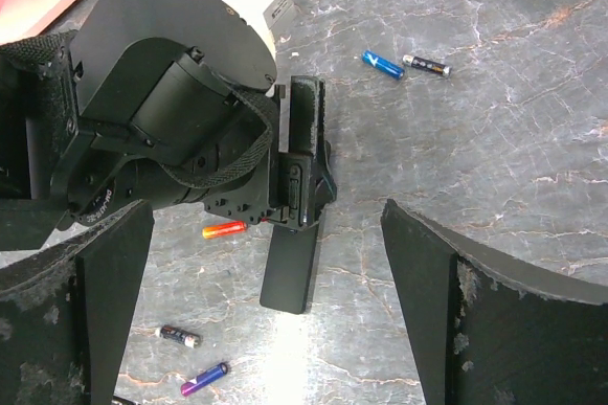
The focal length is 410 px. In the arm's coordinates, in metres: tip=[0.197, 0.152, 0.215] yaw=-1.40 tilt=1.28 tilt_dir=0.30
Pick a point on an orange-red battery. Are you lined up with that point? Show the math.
Orange-red battery: pixel (216, 232)
Going straight down, the gripper lands at: (369, 269)
Offset right in the image ≈ -0.135 m
Offset up in the image ≈ 0.040 m
Image right, in the arm's axes = (cos(yaw), sin(yaw)) = (cos(-1.40), sin(-1.40)) = (0.170, -0.985)
Image up, in the arm's axes = (-sin(yaw), cos(yaw)) = (0.985, 0.170)
Move = offset right × image right + offset up × image up = -0.135 × (0.170, -0.985) + 0.040 × (0.985, 0.170) = (0.016, 0.140) m
New position = tip + move = (0.197, 0.152) + (0.016, 0.140) = (0.213, 0.292) m
Length of the move = √(0.016² + 0.140²) = 0.141 m
Lined up (within 0.02 m)? 0.141 ≥ 0.02, so no
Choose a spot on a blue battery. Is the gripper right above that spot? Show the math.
Blue battery: pixel (369, 58)
Going straight down, the gripper lands at: (369, 269)
Offset right in the image ≈ 0.022 m
Offset up in the image ≈ 0.187 m
Image right, in the arm's axes = (cos(yaw), sin(yaw)) = (cos(-1.40), sin(-1.40)) = (0.170, -0.985)
Image up, in the arm's axes = (-sin(yaw), cos(yaw)) = (0.985, 0.170)
Move = offset right × image right + offset up × image up = 0.022 × (0.170, -0.985) + 0.187 × (0.985, 0.170) = (0.188, 0.010) m
New position = tip + move = (0.197, 0.152) + (0.188, 0.010) = (0.385, 0.162) m
Length of the move = √(0.188² + 0.010²) = 0.188 m
Lined up (within 0.02 m)? 0.188 ≥ 0.02, so no
